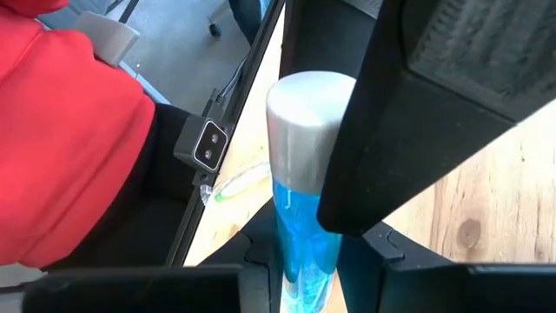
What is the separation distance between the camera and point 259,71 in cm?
35.1

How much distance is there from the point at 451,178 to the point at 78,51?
0.597 metres

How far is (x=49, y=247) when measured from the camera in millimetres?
485

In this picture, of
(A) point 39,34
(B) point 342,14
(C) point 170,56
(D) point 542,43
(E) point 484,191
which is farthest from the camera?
(C) point 170,56

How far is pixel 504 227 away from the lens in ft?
0.775

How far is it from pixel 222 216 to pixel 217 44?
1.398 meters

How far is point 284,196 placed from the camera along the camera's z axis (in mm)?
64

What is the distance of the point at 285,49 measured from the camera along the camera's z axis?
0.083 meters

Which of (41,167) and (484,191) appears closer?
(484,191)

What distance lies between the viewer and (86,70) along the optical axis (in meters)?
0.481

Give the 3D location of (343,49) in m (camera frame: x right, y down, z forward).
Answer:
(0.018, -0.032, 0.085)

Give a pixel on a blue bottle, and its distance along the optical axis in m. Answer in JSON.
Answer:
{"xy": [306, 226], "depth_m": 0.067}

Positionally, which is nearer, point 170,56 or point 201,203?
point 201,203

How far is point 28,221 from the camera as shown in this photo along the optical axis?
42.9 centimetres

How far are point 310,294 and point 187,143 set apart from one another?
0.717 ft

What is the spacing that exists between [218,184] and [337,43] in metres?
0.245

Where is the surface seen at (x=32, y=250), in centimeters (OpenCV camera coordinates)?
(-43.5, 16.4, 48.3)

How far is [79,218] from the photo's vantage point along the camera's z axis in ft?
1.576
